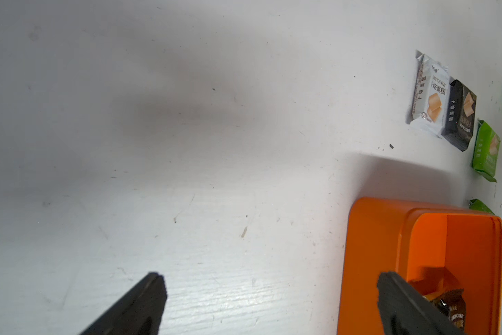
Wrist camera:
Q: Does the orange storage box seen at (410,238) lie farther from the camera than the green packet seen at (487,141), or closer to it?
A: Closer.
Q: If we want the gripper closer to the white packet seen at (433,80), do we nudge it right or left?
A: Right.
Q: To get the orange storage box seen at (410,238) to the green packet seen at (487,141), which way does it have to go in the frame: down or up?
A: Up.
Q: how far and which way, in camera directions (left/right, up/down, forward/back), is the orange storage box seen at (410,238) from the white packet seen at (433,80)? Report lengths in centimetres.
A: Left: 8.9 centimeters, then down: 13.9 centimeters, then back: 10.3 centimeters.
